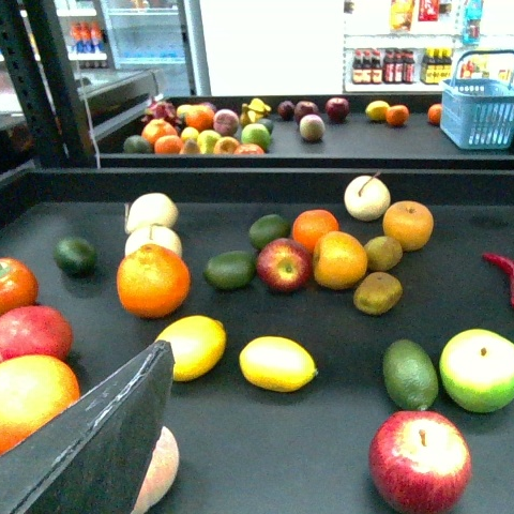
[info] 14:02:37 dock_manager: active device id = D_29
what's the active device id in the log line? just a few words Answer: it's D_29
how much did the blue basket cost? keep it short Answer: can't tell from the photo
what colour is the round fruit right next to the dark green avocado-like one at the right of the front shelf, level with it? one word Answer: green
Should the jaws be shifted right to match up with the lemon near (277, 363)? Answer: no
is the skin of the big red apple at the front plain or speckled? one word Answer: speckled
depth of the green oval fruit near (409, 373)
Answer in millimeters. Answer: 452
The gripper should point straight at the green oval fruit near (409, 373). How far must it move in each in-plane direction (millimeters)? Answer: 88 to the right / 259 down
